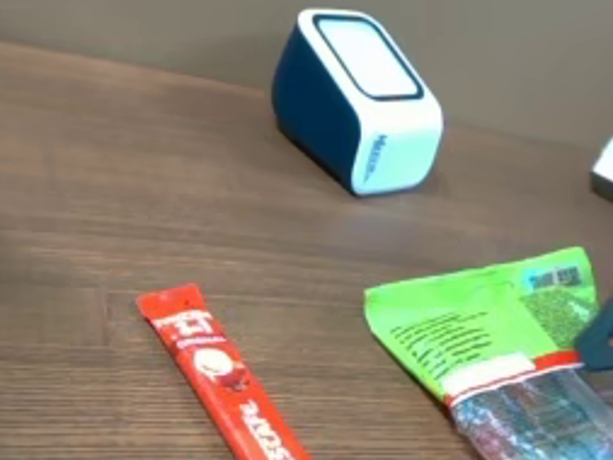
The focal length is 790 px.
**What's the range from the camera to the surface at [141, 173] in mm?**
approximately 480mm

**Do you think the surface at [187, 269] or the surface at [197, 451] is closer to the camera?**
the surface at [197, 451]

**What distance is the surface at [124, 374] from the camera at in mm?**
approximately 337mm

